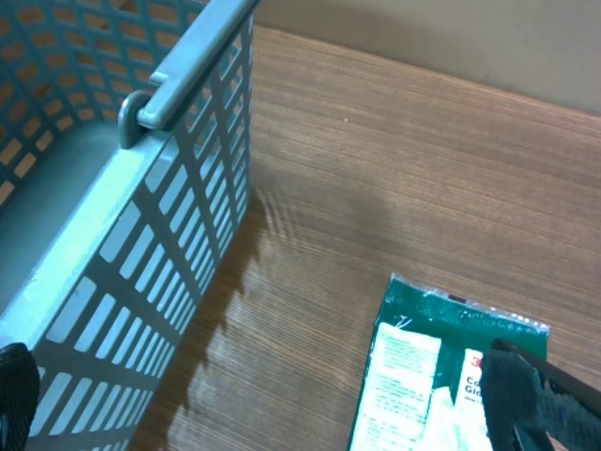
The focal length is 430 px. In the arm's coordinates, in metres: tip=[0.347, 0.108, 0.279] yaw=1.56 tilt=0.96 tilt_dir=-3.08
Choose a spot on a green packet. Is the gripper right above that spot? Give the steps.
Green packet: at (435, 332)
Going straight down, the gripper lands at: (291, 425)
Error right in the picture ~ 0.123 m
Error up in the picture ~ 0.072 m
Picture right, in the arm's axes = (cos(yaw), sin(yaw)) = (cos(1.56), sin(1.56)) = (0.011, 1.000)
Picture up, in the arm's axes = (-sin(yaw), cos(yaw)) = (-1.000, 0.011)
Move = error right * picture right + error up * picture up = 0.123 * (0.011, 1.000) + 0.072 * (-1.000, 0.011) = (-0.071, 0.124) m
New position = tip + move = (0.347, 0.108) + (-0.071, 0.124) = (0.276, 0.232) m
Distance to move = sqrt((-0.071)**2 + 0.124**2) = 0.143 m
Lined up (within 0.02 m)? 0.143 >= 0.02, so no
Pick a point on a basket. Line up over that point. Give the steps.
Basket: at (45, 105)
Going straight down, the gripper lands at: (291, 425)
Error right in the picture ~ -0.246 m
Error up in the picture ~ 0.293 m
Picture right, in the arm's axes = (cos(yaw), sin(yaw)) = (cos(1.56), sin(1.56)) = (0.011, 1.000)
Picture up, in the arm's axes = (-sin(yaw), cos(yaw)) = (-1.000, 0.011)
Move = error right * picture right + error up * picture up = -0.246 * (0.011, 1.000) + 0.293 * (-1.000, 0.011) = (-0.296, -0.243) m
New position = tip + move = (0.347, 0.108) + (-0.296, -0.243) = (0.051, -0.135) m
Distance to move = sqrt((-0.296)**2 + (-0.243)**2) = 0.383 m
Lined up before the move (within 0.02 m)? 0.383 >= 0.02, so no
